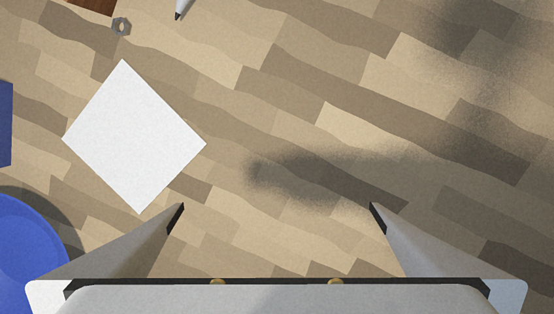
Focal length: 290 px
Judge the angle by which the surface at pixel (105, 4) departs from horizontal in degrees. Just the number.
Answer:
90
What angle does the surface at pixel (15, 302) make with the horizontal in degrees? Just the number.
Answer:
32
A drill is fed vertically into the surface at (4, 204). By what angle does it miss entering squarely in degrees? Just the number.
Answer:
32
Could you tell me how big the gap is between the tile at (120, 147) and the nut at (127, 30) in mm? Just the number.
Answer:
18
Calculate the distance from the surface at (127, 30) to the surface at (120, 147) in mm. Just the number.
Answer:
102
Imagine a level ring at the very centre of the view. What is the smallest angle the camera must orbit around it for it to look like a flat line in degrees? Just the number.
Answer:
75
